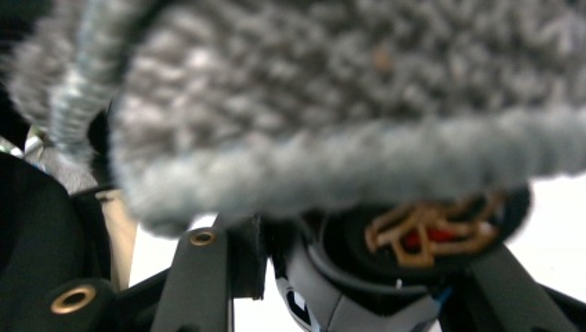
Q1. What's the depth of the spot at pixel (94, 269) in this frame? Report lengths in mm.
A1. 251 mm.

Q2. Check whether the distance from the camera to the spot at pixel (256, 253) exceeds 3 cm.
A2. Yes.

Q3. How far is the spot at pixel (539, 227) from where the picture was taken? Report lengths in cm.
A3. 16.1 cm.

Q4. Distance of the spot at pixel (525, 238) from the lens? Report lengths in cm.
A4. 15.9 cm.

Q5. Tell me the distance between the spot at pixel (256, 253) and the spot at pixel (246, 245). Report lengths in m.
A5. 0.003 m.

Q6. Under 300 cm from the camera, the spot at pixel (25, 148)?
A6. Yes.

